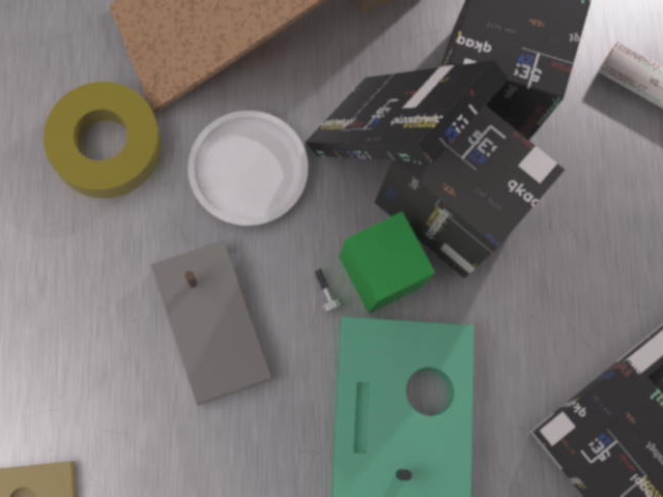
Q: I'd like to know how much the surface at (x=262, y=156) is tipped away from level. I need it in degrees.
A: 0°.
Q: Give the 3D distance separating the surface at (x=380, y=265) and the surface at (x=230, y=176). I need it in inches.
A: 4.5 inches.
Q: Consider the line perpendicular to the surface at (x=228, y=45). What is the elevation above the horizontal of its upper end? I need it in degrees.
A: 60°.
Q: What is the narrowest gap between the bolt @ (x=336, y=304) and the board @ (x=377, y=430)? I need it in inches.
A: 0.3 inches.
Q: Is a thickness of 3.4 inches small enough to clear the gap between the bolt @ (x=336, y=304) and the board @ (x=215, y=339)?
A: No.
